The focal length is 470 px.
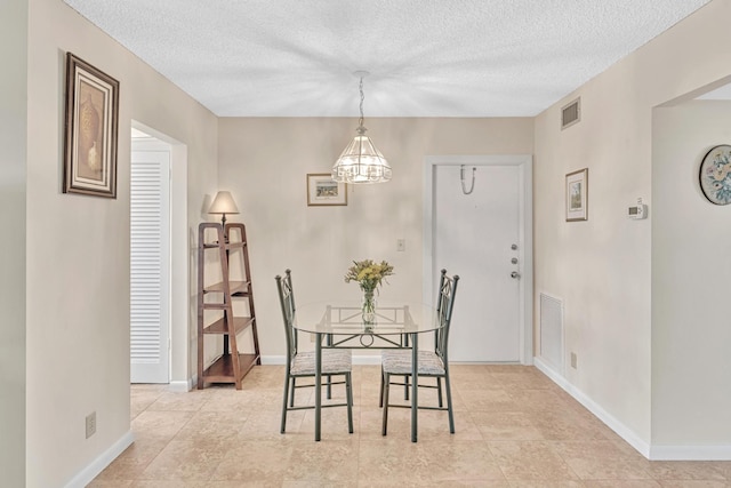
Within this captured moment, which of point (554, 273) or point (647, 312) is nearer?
point (647, 312)

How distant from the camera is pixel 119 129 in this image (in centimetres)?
267

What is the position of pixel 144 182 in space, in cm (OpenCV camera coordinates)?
(-180, -50, 381)

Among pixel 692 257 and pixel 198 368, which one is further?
pixel 198 368

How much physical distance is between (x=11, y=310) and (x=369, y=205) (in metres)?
3.93

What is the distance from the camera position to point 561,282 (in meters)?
3.85

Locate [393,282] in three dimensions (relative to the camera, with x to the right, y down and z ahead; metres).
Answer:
(0.27, 0.37, 4.45)

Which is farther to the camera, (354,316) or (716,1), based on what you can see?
(354,316)

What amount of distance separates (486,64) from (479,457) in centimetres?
238

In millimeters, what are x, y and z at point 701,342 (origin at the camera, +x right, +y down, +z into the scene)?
(1851, 540, 2574)

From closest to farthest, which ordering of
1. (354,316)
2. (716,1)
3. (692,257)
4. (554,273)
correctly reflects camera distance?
(716,1) → (692,257) → (354,316) → (554,273)

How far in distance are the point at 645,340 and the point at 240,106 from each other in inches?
137

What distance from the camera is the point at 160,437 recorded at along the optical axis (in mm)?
2918

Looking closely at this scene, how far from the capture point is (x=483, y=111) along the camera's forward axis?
165 inches

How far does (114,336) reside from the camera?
8.75 ft

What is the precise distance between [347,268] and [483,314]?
4.53ft

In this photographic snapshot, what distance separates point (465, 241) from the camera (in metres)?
4.48

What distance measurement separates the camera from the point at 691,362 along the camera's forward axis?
258 centimetres

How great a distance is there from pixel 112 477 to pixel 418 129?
139 inches

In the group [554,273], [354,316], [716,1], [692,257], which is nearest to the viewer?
[716,1]

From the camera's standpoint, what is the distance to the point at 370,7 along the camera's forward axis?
2.24 meters

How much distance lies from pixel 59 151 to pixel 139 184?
1.73 m

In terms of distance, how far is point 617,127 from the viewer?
296 centimetres
